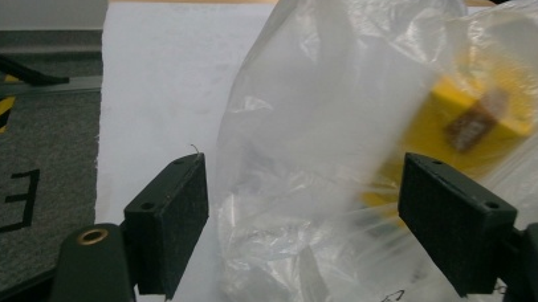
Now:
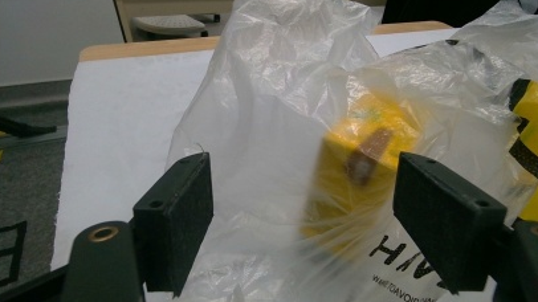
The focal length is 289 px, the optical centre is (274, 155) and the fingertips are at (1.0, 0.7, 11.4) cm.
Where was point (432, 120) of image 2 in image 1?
out of view
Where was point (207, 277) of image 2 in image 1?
[261, 237]
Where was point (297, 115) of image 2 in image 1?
[410, 62]
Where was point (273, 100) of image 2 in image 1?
[378, 42]
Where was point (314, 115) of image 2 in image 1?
[434, 63]
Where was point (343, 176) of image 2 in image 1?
[446, 138]
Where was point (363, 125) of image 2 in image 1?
[487, 79]
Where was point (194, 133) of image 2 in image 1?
[261, 78]
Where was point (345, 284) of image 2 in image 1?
[412, 259]
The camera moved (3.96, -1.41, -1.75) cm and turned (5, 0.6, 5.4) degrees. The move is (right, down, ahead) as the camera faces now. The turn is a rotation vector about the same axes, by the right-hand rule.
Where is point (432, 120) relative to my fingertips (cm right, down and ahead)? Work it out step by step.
In image 1: out of view, so can't triangulate
Estimated depth ≈ 14.1 cm
Right of the camera = (x − centre x) × depth ÷ focal length = (432 − 274) × 14.1 ÷ 289 = 7.7 cm
Down from the camera = (y − centre y) × depth ÷ focal length = (120 − 155) × 14.1 ÷ 289 = -1.7 cm
From the fingertips = (right, down, depth) − fingertips = (7.7, -1.7, 14.1) − (1.0, 0.7, 11.4) = (6.7, -2.4, 2.7) cm
Is that point where the fingertips would close? no
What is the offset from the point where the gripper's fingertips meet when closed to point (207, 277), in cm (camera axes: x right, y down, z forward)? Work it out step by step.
In image 1: (261, 237)
Lens distortion: small
Without the rotation = (261, 237) rotated by (-5, -0.6, -5.4) degrees = (267, 266)
Shift in x = 267 − 207 = 60 px
Pixels from centre = 267 − 274 = -7 px
Depth = (focal length × move right − pixels from centre × move ahead) ÷ shift = (289 × 3.96 − (-7) × (-1.75)) ÷ 60 = (1144.44 − 12.25) ÷ 60 = 1132.19 ÷ 60 = 18.9 cm
Right of the camera = (x − centre x) × depth ÷ focal length = (207 − 274) × 18.9 ÷ 289 = -4.4 cm
Down from the camera = (y − centre y) × depth ÷ focal length = (277 − 155) × 18.9 ÷ 289 = 8.0 cm
From the fingertips = (right, down, depth) − fingertips = (-4.4, 8.0, 18.9) − (1.0, 0.7, 11.4) = (-5.4, 7.3, 7.5) cm
Is that point where the fingertips would close? no
